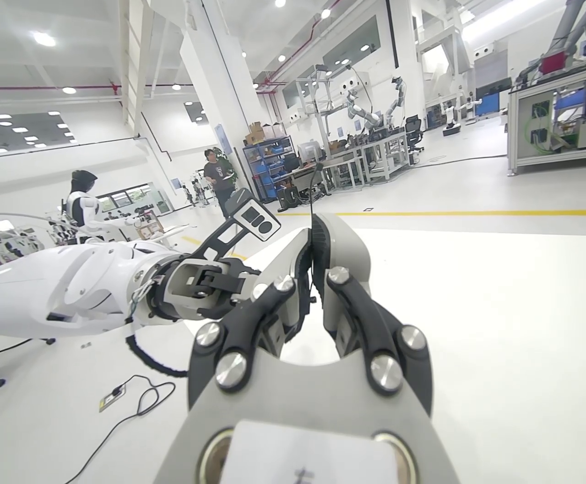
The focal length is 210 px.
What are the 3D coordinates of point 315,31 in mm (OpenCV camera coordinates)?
(144, -5550, 5811)

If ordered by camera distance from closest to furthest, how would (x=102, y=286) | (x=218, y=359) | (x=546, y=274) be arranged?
(x=218, y=359), (x=102, y=286), (x=546, y=274)

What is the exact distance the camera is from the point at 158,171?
6426 mm

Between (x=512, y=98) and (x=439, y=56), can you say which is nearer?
(x=512, y=98)

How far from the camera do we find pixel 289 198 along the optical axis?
13.732 ft

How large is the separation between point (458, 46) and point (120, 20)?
732.0 centimetres

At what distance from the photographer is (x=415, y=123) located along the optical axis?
4.565 meters

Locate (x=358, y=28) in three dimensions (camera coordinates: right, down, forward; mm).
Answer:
(1305, -5416, 5594)

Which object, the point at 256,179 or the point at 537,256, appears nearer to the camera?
the point at 537,256

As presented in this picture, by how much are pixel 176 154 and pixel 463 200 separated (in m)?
7.469

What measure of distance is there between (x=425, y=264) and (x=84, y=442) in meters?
1.834

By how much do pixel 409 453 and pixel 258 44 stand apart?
7679 mm

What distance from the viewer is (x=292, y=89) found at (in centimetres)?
661.7

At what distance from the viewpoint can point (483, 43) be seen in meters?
4.501

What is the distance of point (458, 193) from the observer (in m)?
2.475

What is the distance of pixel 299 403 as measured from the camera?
53 mm

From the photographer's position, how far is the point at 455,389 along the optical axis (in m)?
0.249

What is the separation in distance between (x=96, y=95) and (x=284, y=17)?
222.25 inches

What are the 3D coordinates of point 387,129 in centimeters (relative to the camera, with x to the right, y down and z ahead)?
(144.2, -182.9, 383.0)

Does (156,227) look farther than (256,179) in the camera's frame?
No

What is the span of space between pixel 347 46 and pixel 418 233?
7438 mm

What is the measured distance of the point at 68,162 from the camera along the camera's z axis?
5.424 m

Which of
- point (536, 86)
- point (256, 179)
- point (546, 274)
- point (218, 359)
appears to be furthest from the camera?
point (256, 179)
